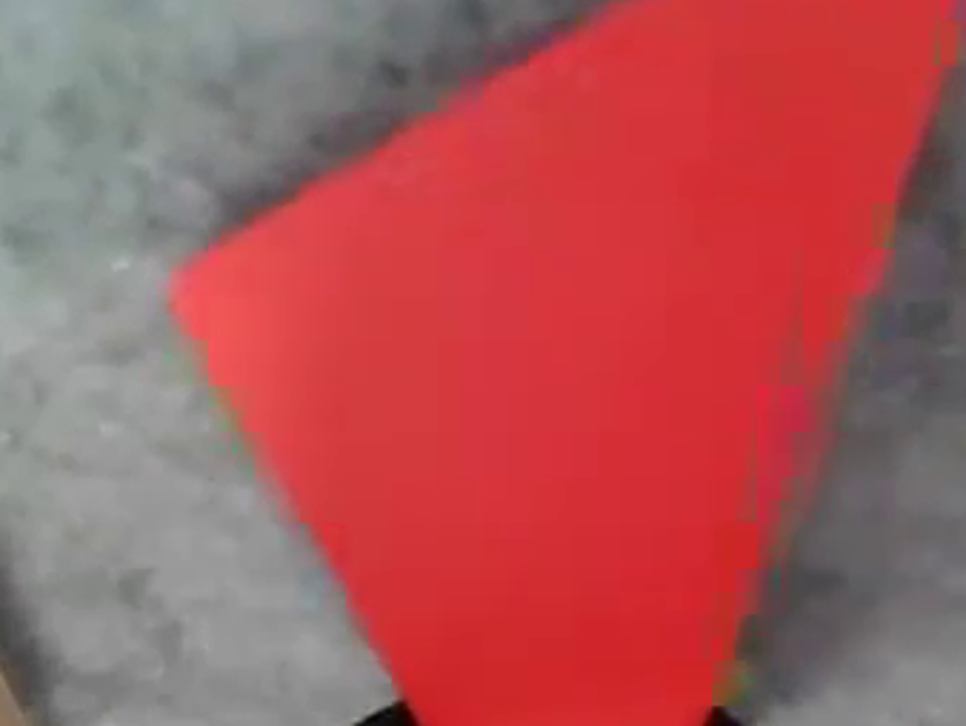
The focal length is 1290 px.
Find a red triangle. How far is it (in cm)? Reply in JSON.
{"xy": [518, 352], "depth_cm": 10.4}
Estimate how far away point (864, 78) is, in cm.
9.4
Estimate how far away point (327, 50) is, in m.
0.103
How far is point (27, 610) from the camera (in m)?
0.129
